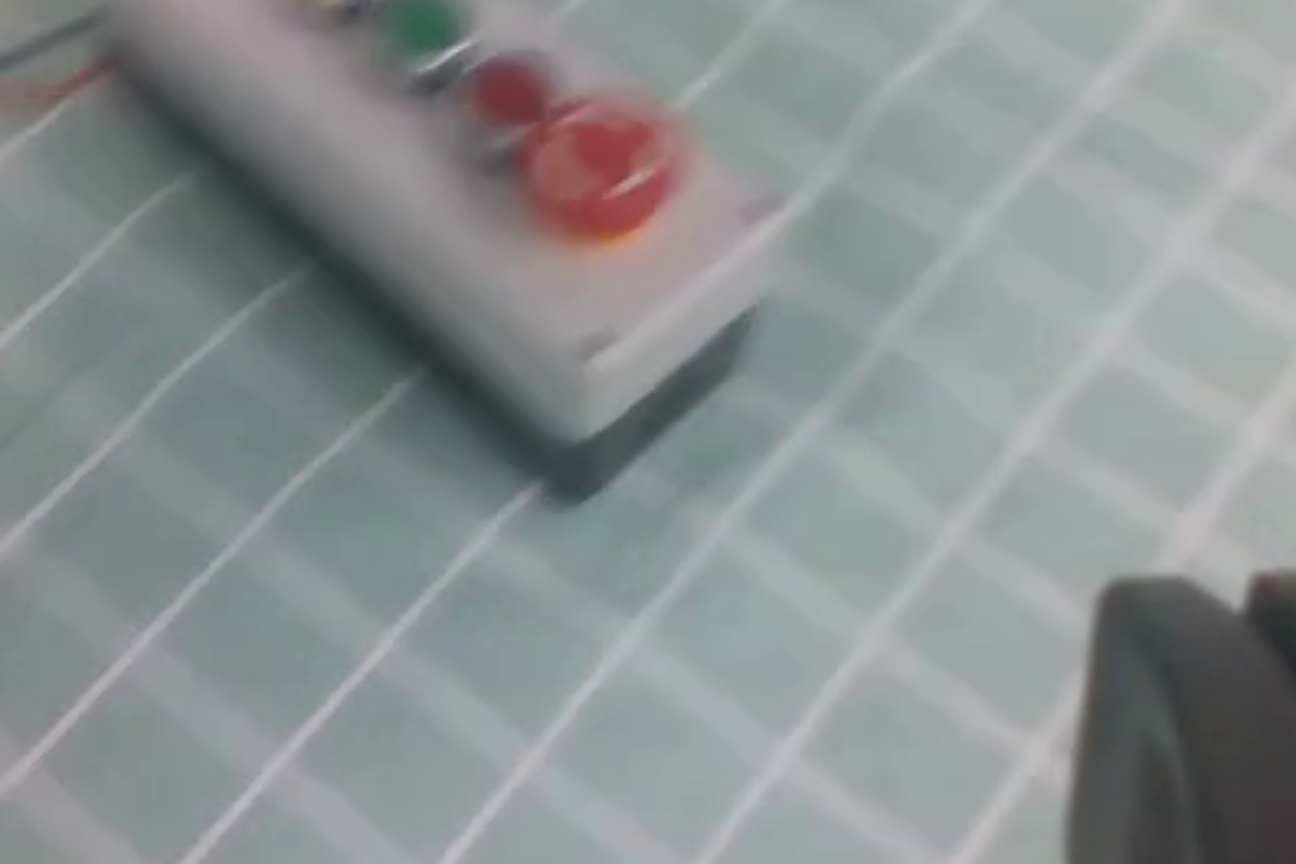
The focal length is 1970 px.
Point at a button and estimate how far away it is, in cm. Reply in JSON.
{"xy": [603, 152], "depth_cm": 47.2}
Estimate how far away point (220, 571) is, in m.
0.495
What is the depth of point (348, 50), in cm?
50.8
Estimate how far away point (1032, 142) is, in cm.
57.4
